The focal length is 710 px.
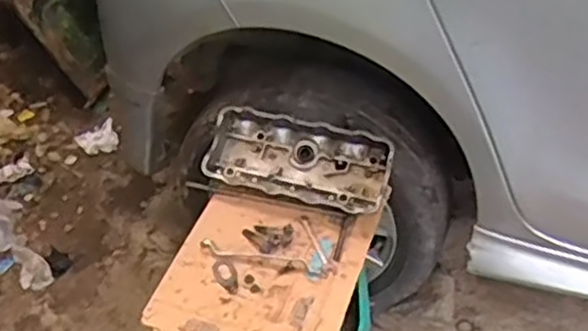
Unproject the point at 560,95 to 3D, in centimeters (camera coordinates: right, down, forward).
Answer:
(41.5, -10.9, 110.2)

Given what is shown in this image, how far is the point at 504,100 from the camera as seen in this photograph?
3.649 ft

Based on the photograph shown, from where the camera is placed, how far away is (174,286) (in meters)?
1.106

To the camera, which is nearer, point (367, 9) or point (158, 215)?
point (367, 9)

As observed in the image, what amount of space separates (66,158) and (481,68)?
3.785ft

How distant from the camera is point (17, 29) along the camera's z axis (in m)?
1.872

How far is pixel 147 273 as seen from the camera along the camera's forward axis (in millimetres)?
1646

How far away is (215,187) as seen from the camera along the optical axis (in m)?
1.257

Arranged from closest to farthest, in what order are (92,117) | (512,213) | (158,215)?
(512,213)
(158,215)
(92,117)

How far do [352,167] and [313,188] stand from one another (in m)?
0.079

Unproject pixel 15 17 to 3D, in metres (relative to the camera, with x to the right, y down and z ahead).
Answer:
(-0.695, -0.370, 1.775)

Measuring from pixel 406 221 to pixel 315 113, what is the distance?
27.6cm

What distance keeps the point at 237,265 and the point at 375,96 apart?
18.13 inches

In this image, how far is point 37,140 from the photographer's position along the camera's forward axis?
185.0cm

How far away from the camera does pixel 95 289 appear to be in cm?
159.0

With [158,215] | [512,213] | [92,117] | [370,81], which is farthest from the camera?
[92,117]

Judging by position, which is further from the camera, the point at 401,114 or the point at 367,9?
the point at 401,114

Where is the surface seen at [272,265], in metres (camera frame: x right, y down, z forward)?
(-0.033, 0.158, 1.125)

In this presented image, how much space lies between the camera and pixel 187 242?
1172mm

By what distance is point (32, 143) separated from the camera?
184.5 cm

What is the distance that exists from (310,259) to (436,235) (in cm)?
31.5

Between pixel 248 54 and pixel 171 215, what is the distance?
1.594 feet

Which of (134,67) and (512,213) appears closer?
(512,213)
